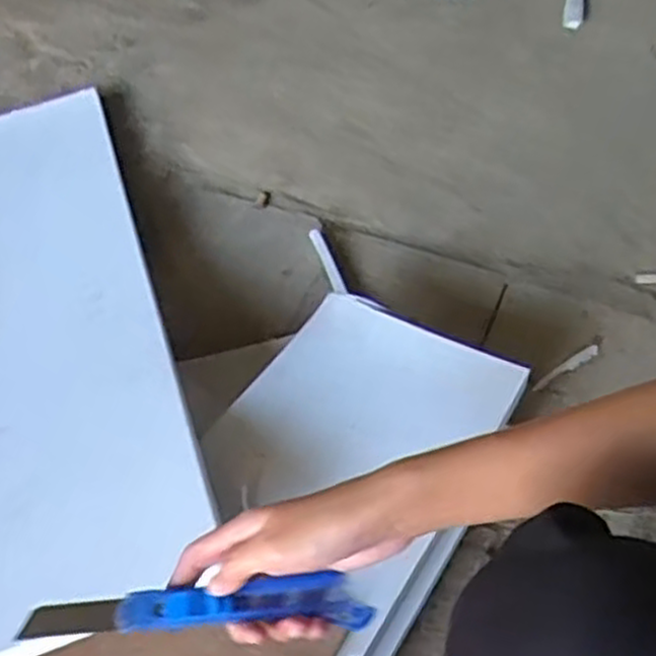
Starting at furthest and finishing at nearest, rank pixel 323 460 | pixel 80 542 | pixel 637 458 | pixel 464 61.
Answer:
pixel 464 61
pixel 323 460
pixel 80 542
pixel 637 458

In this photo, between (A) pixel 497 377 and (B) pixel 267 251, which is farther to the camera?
(B) pixel 267 251

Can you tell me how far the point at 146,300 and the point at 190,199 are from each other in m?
0.242

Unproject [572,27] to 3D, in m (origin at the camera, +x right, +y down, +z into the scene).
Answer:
(0.390, -0.473, 1.338)

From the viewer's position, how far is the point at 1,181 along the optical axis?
0.999 meters

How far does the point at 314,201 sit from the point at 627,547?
77.3 centimetres

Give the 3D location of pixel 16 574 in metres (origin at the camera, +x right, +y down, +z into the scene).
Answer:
(-0.233, 0.184, 0.585)

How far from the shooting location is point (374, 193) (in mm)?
1052

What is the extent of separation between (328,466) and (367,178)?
49.0cm

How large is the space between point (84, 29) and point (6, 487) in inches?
32.01

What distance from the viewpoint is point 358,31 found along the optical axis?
1.261 m

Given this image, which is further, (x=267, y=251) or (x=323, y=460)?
(x=267, y=251)

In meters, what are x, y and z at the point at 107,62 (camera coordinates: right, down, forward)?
(-0.310, -0.370, 1.184)

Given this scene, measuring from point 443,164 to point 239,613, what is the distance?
790 millimetres

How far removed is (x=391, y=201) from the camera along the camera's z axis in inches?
41.29

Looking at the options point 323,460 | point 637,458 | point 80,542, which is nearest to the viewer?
point 637,458

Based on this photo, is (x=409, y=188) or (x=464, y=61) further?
(x=464, y=61)

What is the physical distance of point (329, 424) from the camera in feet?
2.358

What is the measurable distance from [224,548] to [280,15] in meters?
1.059

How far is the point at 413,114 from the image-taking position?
1.152m

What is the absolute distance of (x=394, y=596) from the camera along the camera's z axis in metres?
0.576

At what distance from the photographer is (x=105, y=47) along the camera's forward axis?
1211 mm

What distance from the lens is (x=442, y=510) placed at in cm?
40.1
